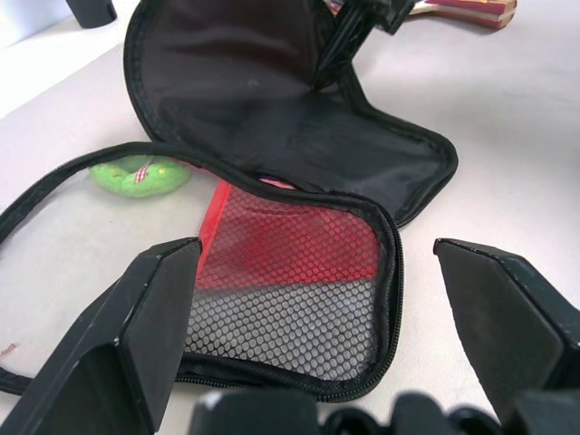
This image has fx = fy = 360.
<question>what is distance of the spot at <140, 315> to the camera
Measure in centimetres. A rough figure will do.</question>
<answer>6 cm.</answer>
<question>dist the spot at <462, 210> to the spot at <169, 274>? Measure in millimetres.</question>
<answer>Roughly 201 mm.</answer>
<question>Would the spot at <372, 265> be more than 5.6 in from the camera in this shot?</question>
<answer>Yes</answer>
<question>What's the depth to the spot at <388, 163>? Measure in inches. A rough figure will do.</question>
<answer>Roughly 10 in from the viewpoint.</answer>
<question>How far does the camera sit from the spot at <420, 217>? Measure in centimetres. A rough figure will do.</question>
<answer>It's roughly 23 cm from the lens.</answer>
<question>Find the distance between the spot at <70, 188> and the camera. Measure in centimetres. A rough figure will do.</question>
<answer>Approximately 28 cm.</answer>
